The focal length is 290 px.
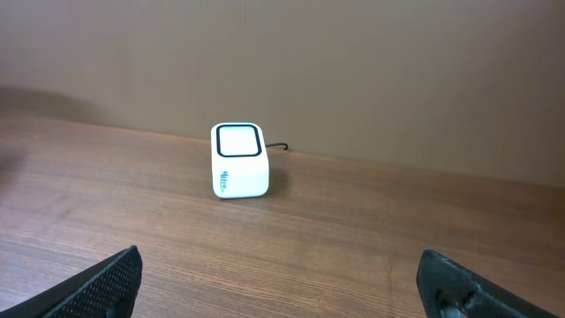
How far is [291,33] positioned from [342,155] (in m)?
0.27

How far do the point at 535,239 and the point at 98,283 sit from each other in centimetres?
54.1

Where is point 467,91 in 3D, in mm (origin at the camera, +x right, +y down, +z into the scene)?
(347, -123, 525)

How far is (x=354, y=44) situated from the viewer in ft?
1.74

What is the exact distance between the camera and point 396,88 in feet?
1.80

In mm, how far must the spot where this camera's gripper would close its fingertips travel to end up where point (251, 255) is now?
271

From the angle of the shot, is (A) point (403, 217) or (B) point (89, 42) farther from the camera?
(B) point (89, 42)

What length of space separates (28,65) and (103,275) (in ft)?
2.92

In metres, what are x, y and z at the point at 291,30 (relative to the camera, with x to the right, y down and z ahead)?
(0.023, -0.243, 0.544)

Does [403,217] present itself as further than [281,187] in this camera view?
No

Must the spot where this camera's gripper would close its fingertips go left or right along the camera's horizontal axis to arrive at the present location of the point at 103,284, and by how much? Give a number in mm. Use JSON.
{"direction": "left", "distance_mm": 46}

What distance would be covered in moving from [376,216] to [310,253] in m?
0.14

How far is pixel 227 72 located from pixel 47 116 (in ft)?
1.74

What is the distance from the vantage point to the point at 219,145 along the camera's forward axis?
46.6cm

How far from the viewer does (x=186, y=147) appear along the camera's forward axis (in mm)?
623

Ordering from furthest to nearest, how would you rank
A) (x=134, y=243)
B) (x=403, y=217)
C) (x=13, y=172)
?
(x=13, y=172) > (x=403, y=217) > (x=134, y=243)

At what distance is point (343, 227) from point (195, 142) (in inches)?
15.56

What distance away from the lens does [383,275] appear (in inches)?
13.18

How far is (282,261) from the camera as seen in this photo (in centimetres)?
34.4

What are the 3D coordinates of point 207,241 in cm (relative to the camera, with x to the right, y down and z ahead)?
(-9.4, 10.7, 36.8)

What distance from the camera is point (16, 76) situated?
0.72m

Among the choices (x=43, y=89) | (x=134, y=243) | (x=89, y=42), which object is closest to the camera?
(x=134, y=243)

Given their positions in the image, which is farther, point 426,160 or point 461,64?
point 426,160

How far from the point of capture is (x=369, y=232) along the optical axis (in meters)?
0.40

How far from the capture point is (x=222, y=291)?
0.30 m

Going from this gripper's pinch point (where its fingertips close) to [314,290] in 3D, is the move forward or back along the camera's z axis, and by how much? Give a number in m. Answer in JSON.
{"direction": "forward", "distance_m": 0.215}

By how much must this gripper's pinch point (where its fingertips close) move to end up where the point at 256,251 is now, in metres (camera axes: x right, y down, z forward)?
(-0.029, 0.081, 0.262)
